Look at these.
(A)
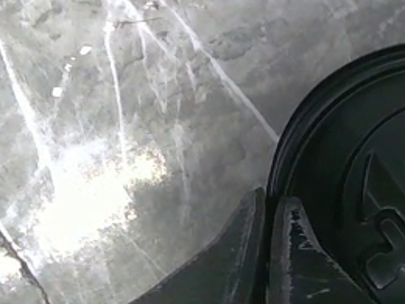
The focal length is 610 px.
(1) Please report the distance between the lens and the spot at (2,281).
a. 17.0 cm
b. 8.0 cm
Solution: a
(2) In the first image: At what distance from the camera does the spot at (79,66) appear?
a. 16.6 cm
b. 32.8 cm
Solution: a
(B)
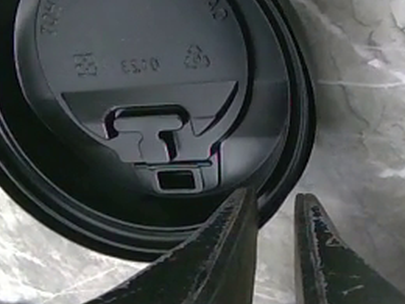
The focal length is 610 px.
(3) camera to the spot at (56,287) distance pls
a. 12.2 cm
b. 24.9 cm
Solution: b
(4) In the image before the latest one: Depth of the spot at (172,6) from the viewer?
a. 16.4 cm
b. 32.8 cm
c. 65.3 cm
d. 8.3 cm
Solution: a
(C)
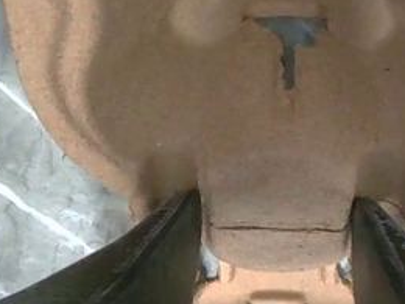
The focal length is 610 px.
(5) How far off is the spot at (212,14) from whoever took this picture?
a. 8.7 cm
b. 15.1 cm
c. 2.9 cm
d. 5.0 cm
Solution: b
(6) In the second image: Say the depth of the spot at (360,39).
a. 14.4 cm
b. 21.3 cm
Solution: a
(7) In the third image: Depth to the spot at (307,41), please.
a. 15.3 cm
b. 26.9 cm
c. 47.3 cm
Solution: a
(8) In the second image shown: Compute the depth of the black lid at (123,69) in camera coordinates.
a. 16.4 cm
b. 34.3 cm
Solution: a
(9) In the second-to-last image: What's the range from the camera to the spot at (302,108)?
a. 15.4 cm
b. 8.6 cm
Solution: a
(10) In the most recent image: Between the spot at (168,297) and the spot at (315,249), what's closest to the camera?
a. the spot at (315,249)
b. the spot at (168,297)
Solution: b
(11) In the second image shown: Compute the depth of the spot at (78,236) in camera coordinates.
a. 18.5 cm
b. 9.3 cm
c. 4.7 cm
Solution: a
